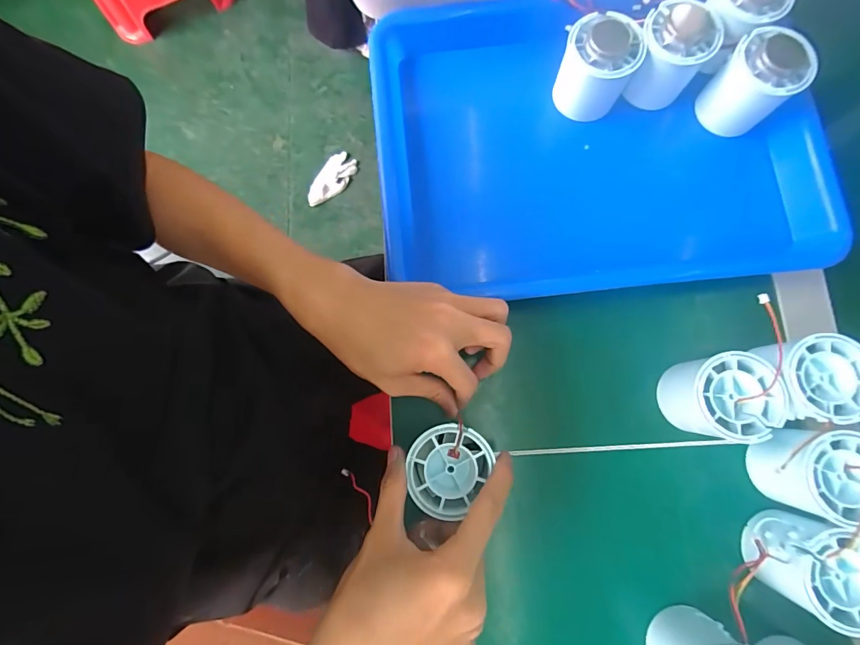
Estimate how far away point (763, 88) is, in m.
0.286
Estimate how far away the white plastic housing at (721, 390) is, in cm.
28.2
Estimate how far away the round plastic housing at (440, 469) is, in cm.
25.9
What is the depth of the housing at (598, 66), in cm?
31.8
